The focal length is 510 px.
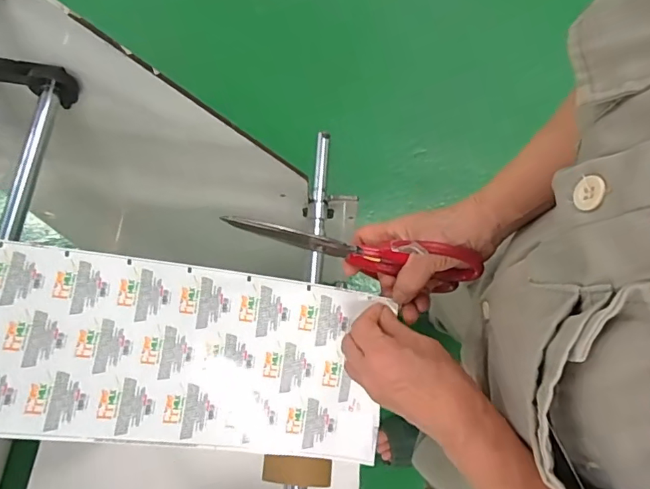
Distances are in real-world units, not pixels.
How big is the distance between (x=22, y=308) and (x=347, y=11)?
149.0 centimetres

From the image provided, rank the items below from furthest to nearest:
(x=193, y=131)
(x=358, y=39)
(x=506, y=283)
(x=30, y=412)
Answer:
(x=358, y=39)
(x=193, y=131)
(x=30, y=412)
(x=506, y=283)

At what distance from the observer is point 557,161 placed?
406 millimetres

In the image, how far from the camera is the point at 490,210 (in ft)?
1.376

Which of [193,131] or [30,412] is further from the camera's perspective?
[193,131]

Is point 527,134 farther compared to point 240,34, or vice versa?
point 527,134

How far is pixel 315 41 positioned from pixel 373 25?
0.212m

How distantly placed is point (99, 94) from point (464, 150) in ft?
5.248

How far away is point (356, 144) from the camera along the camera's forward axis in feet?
6.245

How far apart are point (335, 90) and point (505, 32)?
62.9 centimetres

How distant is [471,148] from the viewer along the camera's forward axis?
1.952 metres

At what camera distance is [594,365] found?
0.183 m

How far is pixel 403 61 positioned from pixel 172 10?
796 mm

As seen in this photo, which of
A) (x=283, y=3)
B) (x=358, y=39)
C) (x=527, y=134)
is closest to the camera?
(x=283, y=3)

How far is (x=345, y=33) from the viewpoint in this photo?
5.594 feet

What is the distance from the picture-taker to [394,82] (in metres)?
1.838

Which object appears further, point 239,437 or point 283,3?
point 283,3

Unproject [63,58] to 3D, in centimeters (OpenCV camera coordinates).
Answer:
(-28.2, -20.0, 54.3)

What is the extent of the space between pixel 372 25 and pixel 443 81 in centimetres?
34.9

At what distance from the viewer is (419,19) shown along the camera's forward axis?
68.38 inches

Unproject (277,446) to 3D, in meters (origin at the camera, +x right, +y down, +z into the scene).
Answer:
(-0.047, 0.197, 0.492)

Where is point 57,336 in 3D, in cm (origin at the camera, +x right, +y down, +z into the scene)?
(-24.6, 8.4, 46.3)

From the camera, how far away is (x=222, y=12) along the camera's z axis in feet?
5.123
